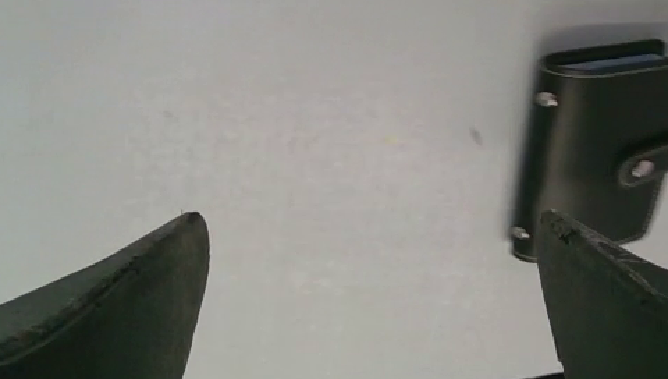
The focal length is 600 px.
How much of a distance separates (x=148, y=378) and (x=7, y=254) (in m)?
0.152

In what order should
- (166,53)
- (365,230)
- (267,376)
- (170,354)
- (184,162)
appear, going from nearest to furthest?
(170,354) → (166,53) → (184,162) → (365,230) → (267,376)

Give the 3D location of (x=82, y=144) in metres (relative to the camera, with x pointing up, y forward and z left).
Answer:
(0.017, 0.221, 0.090)

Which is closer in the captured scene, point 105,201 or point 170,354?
point 170,354

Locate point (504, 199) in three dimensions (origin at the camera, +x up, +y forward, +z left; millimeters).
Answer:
(-5, 291, -85)

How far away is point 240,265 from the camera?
0.269 metres

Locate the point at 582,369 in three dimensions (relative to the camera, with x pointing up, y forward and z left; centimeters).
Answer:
(-3.5, 11.6, -4.9)

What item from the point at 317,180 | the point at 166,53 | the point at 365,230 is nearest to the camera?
the point at 166,53

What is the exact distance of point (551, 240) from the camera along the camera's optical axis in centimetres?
13.5

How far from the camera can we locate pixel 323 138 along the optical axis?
0.246m

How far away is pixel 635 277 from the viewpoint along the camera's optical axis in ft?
0.314

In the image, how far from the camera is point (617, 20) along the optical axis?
253 millimetres

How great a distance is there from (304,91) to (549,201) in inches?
5.15

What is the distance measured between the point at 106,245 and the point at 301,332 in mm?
104

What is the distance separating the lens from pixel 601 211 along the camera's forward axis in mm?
287

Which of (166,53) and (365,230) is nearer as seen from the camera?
(166,53)

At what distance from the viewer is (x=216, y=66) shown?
218 millimetres

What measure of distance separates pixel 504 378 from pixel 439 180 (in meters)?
0.164

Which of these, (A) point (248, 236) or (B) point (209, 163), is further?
(A) point (248, 236)

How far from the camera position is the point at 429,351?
335mm

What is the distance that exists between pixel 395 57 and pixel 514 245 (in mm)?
127

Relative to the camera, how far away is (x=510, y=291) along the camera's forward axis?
12.93 inches

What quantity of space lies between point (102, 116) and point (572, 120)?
191 millimetres
